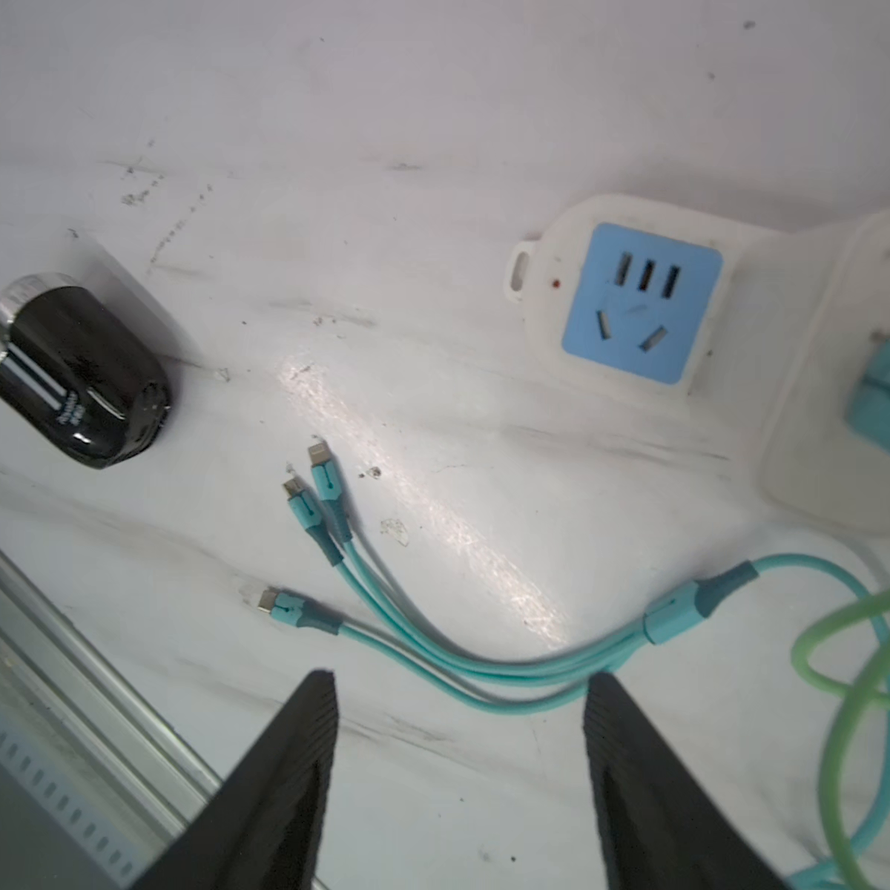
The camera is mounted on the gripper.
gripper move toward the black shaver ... left 150 mm, up 24 mm, forward 113 mm
